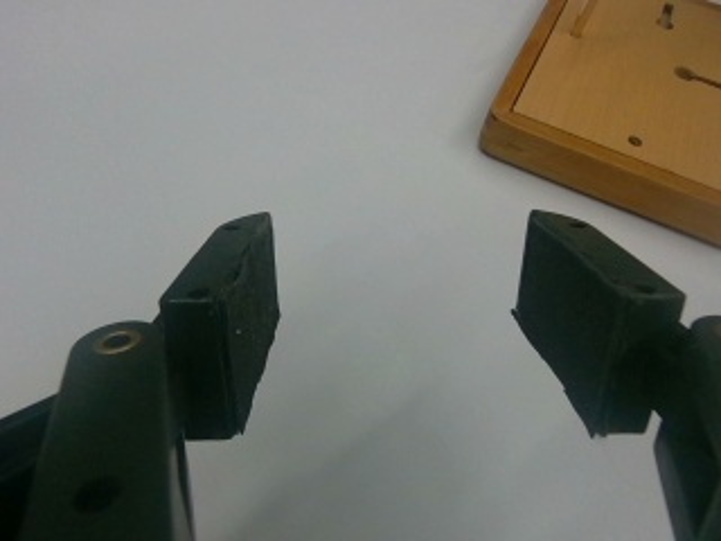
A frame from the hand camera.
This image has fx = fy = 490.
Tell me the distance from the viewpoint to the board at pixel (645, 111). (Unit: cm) 24.2 cm.
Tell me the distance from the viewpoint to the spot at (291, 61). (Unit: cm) 26.6 cm.
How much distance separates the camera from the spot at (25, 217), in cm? 19.6 cm.
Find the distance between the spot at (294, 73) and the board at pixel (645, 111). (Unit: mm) 182 mm.
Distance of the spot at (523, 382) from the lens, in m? 0.172 m.
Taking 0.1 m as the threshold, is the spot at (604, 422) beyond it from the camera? No.
